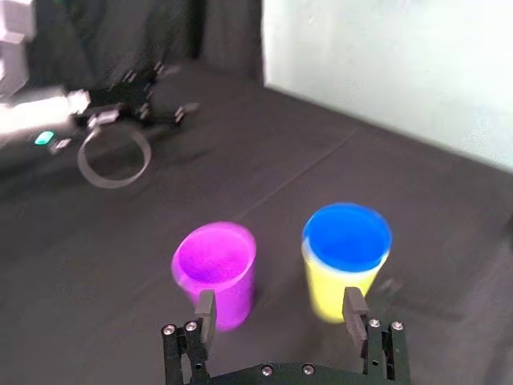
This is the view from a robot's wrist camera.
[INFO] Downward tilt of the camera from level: 41 degrees
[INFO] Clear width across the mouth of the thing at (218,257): 0.060 metres
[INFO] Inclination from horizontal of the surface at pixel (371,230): 77 degrees
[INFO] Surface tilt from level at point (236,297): 82 degrees
